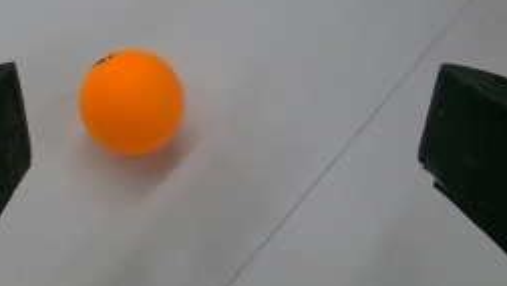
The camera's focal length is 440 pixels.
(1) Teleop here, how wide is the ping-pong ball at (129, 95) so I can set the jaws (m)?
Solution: 0.038 m
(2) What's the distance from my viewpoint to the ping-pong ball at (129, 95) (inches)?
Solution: 5.9 in
